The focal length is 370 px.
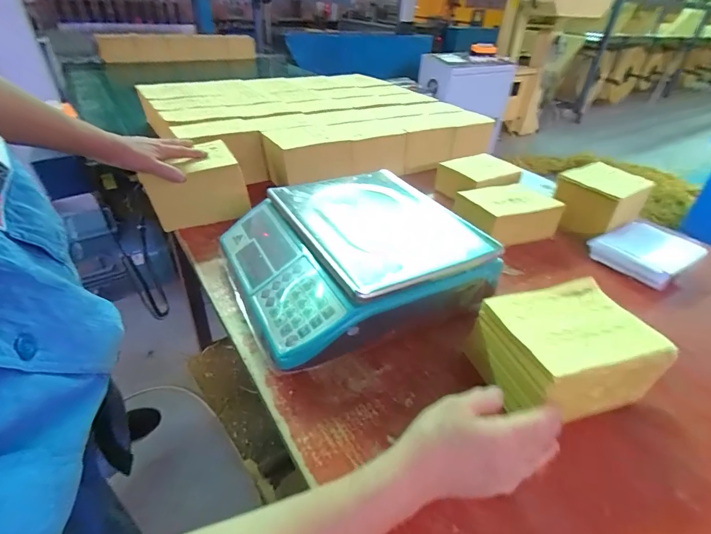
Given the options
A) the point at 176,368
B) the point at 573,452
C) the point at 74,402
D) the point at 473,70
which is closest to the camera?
the point at 74,402

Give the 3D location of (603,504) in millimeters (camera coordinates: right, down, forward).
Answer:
(223, 214, 333)

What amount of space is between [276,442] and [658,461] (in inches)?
30.13

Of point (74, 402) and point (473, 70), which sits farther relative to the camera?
point (473, 70)

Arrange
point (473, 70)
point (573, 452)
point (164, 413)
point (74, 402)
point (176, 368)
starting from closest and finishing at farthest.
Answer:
point (74, 402) < point (573, 452) < point (164, 413) < point (176, 368) < point (473, 70)

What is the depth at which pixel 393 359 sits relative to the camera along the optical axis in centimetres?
45.1

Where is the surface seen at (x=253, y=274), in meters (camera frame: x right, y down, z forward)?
(-0.138, 0.010, 0.500)

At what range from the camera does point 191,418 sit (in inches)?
49.14

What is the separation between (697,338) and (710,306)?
0.11 m

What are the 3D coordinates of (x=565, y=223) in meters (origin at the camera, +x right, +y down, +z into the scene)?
(0.420, -0.087, 0.739)

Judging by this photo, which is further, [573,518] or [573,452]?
[573,452]

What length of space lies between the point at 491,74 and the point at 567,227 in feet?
7.03

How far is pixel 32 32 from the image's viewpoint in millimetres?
1164

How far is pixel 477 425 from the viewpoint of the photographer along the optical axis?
305 mm

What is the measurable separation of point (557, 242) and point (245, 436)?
83.0 cm

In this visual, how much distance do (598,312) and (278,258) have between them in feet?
1.31

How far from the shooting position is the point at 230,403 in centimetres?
97.2

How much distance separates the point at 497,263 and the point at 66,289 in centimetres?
46.4

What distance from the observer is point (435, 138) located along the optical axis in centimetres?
90.1

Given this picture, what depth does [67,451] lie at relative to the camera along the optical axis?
0.840 ft

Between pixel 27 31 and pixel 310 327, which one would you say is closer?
pixel 310 327

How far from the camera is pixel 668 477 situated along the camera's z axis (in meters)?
0.36

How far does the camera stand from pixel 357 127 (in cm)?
91.9
